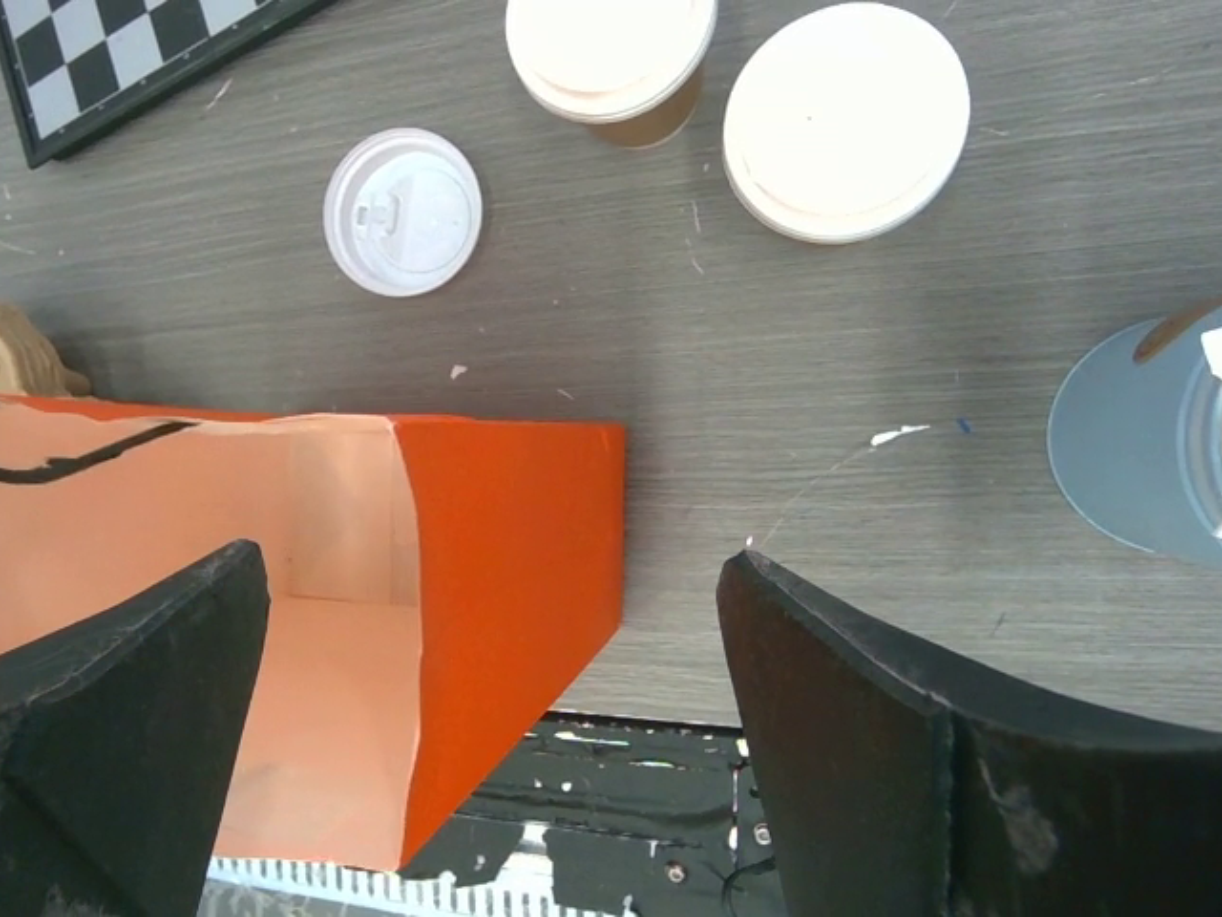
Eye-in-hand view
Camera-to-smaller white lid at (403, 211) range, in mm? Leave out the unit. 472
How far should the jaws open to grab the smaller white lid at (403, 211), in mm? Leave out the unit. 95
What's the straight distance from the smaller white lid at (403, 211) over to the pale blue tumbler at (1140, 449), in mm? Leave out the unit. 364
